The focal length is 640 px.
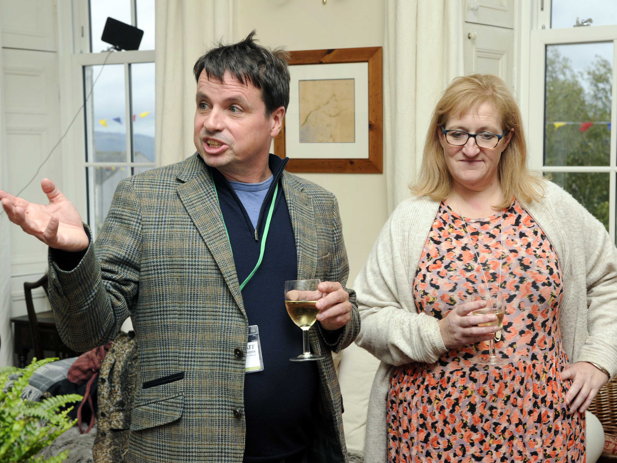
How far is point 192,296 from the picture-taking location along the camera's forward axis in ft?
4.46

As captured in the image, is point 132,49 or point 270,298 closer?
point 270,298

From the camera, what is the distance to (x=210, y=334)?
4.44 feet

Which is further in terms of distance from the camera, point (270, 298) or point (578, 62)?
point (578, 62)

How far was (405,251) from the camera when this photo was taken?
5.50 feet

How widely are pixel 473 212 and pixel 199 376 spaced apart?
0.84m

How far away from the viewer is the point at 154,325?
1.37 metres

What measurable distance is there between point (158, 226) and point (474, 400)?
0.86 meters

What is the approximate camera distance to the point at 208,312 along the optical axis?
1.36m

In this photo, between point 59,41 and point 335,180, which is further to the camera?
point 59,41

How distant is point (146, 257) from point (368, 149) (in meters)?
2.08

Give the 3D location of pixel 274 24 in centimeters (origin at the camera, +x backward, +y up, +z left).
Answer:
(-347, 112, 18)

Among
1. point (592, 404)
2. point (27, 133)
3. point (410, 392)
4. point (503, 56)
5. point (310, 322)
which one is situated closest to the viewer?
point (310, 322)

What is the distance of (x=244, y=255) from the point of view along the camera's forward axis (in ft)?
4.66

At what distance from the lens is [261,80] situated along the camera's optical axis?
4.80 feet

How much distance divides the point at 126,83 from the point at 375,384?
3.23 m

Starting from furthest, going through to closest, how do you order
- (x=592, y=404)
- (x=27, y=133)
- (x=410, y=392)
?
(x=27, y=133), (x=592, y=404), (x=410, y=392)

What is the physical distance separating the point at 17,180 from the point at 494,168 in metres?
3.38

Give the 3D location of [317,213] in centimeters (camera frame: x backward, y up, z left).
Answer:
(-159, 5, -2)

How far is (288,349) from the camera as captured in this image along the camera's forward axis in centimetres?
144

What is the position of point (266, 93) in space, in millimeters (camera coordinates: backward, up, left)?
(-1487, 319, 97)

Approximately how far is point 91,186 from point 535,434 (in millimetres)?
3664

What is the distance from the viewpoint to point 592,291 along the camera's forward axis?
1.75 m
